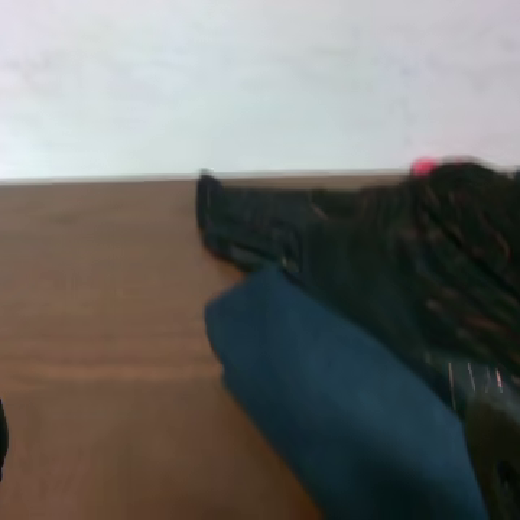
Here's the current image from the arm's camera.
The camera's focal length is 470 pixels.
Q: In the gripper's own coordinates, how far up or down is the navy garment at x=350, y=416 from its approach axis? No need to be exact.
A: It's 11 centimetres down.
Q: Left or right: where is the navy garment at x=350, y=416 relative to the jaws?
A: Right, no doubt.
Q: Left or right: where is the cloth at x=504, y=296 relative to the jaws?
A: Right, no doubt.
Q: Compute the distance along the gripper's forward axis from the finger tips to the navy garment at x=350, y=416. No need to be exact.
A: 12 centimetres more.
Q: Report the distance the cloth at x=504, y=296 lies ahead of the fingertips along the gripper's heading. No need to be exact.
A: 24 centimetres forward.
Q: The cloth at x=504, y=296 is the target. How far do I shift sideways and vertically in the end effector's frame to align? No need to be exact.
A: The gripper should go 20 centimetres right and 10 centimetres down.
